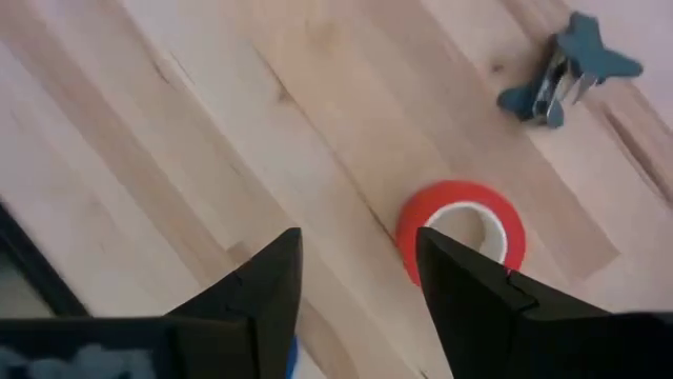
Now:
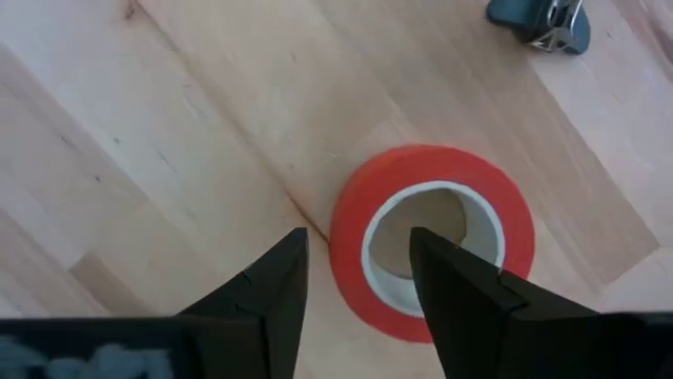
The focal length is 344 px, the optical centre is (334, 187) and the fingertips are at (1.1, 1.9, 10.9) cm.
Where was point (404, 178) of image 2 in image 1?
[444, 199]
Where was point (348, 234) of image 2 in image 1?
[408, 235]
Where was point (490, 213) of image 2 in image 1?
[498, 224]
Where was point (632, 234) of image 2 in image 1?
[600, 244]
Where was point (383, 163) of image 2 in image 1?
[431, 190]
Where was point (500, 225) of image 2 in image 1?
[504, 233]
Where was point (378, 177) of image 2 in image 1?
[427, 198]
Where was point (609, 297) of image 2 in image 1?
[586, 288]
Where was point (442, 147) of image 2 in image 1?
[468, 182]
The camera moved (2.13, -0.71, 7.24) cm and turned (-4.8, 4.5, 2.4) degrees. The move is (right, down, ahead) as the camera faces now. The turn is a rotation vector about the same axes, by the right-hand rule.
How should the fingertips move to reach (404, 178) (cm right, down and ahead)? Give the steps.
Same point in image 1: (444, 199)
Lens distortion: small, but the point shifts too little to triangulate reliably
Depth by eye ~ 10.7 cm
Right of the camera = (x - centre x) * depth / focal length = (404 - 334) * 10.7 / 344 = 2.2 cm
Down from the camera = (y - centre y) * depth / focal length = (178 - 187) * 10.7 / 344 = -0.3 cm
From the fingertips = (right, down, depth) - fingertips = (2.2, -0.3, 10.7) - (1.1, 1.9, 10.9) = (1.1, -2.2, -0.2) cm
Between the fingers? no
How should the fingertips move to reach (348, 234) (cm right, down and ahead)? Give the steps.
Same point in image 1: (408, 235)
Lens distortion: small
With the camera's turn undone = (408, 235) rotated by (4.8, -4.5, -2.4) degrees = (381, 203)
Shift in x = 381 - 348 = 33 px
Pixels from centre = 381 - 334 = 47 px
Depth = (focal length * move right - pixels from centre * move ahead) / shift = (344 * 2.13 - 47 * 7.24) / 33 = (732.72 - 340.28) / 33 = 392.44 / 33 = 11.9 cm
Right of the camera = (x - centre x) * depth / focal length = (348 - 334) * 11.9 / 344 = 0.5 cm
Down from the camera = (y - centre y) * depth / focal length = (234 - 187) * 11.9 / 344 = 1.6 cm
From the fingertips = (right, down, depth) - fingertips = (0.5, 1.6, 11.9) - (1.1, 1.9, 10.9) = (-0.6, -0.3, 1.0) cm
Between the fingers? maybe
